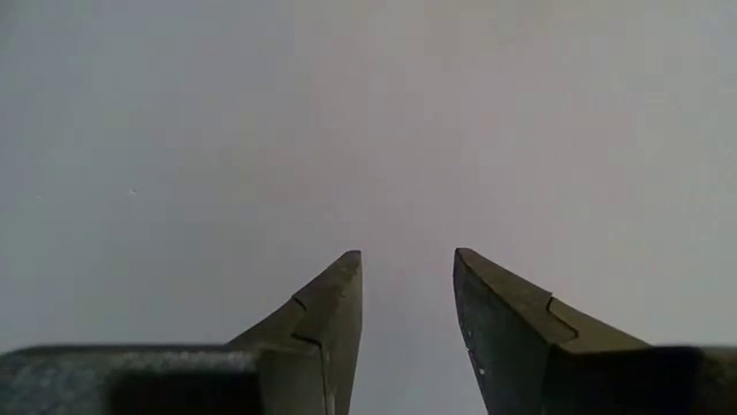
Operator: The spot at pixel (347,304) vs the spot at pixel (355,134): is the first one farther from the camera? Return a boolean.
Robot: false
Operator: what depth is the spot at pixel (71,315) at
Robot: Estimated at 15.4 centimeters.
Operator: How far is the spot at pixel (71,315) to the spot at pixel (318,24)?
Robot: The distance is about 17.6 centimeters.
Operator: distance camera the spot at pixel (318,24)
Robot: 19.5 centimeters or so.
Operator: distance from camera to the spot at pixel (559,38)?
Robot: About 19.9 centimeters from the camera.
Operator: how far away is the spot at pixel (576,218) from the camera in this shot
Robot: Close to 17.3 centimeters.
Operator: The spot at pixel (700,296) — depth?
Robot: Roughly 16.7 centimeters.
